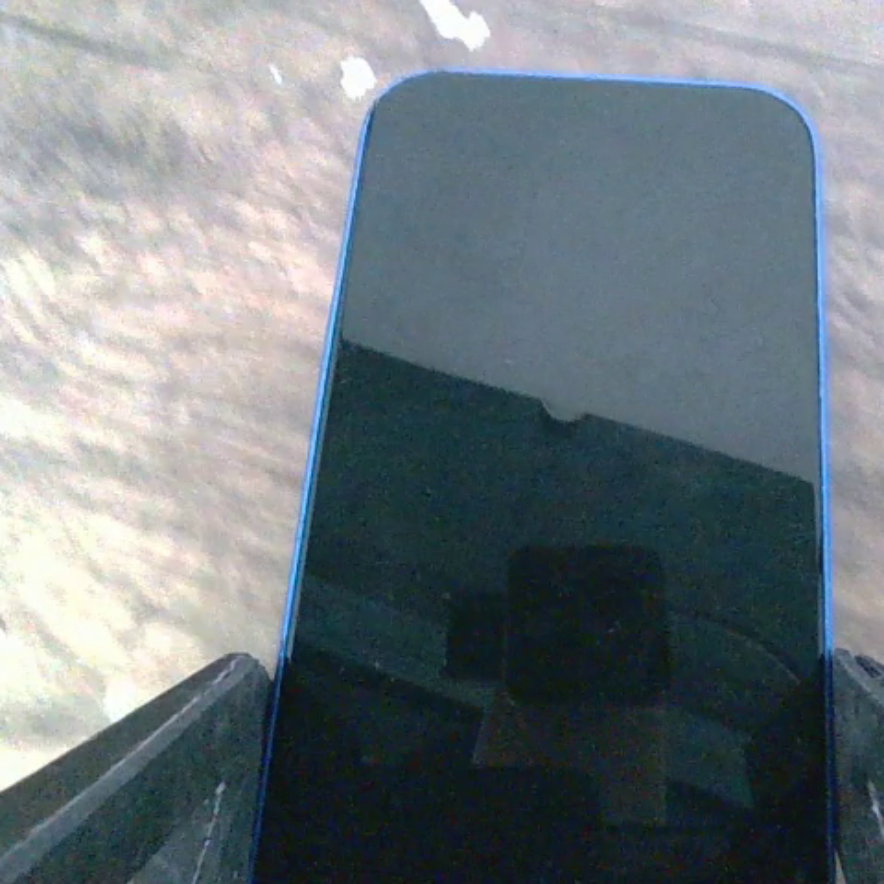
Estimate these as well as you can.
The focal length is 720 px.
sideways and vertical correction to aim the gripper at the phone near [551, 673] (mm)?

Right by 1 millimeter, up by 6 millimeters.

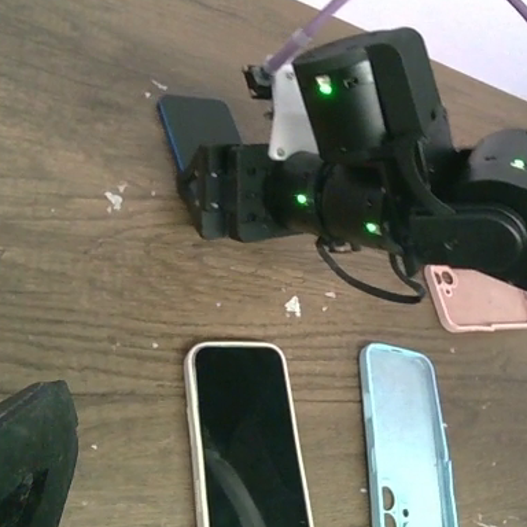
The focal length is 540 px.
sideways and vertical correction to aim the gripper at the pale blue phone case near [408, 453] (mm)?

Right by 74 millimeters, down by 278 millimeters.

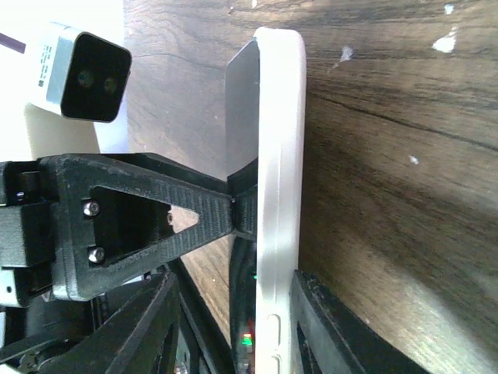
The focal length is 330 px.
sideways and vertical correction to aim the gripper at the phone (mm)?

Right by 8 millimeters, up by 59 millimeters.

